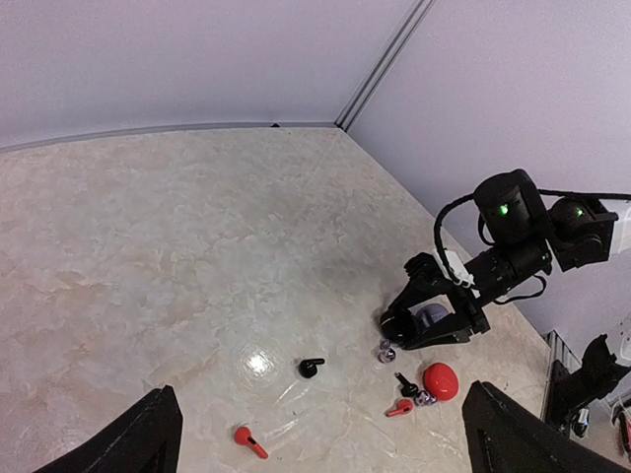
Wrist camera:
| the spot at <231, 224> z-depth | 40.6 centimetres |
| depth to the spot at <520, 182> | 32.1 centimetres |
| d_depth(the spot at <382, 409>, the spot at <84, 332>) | 9.2 centimetres |
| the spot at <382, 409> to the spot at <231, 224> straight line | 26.8 centimetres |
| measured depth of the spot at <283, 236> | 43.7 centimetres |
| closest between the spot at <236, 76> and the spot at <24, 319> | the spot at <24, 319> |
